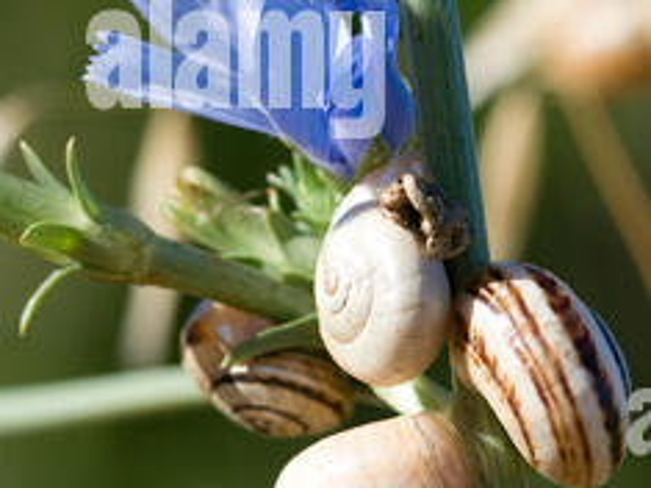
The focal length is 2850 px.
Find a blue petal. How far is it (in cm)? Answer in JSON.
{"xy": [170, 81], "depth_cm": 17.2}
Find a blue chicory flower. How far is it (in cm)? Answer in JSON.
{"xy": [270, 45], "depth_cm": 17.0}
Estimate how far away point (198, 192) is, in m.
0.187
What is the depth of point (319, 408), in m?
0.176
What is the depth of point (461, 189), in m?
0.161
